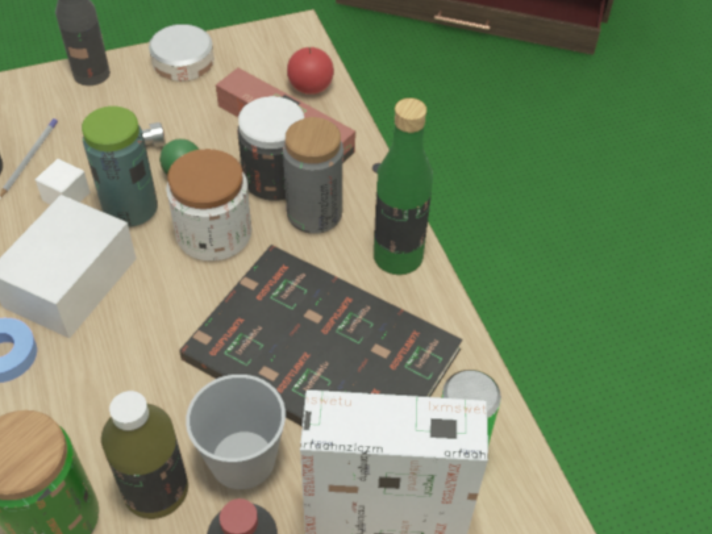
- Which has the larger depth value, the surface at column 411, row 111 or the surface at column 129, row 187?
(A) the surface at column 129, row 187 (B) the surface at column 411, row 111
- (A) the surface at column 129, row 187
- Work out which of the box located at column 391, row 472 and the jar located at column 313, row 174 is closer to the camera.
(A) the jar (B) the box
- (B) the box
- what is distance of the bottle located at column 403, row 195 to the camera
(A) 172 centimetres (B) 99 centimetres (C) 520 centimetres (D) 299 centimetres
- (B) 99 centimetres
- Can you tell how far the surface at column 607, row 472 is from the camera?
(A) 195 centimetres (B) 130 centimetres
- (A) 195 centimetres
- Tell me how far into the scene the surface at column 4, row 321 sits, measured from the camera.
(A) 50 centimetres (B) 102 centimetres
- (B) 102 centimetres
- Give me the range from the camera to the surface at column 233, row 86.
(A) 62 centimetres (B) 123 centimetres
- (B) 123 centimetres
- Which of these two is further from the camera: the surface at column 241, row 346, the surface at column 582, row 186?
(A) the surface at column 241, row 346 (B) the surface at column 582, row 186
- (B) the surface at column 582, row 186
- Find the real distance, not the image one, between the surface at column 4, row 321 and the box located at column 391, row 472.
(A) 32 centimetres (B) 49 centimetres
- (B) 49 centimetres
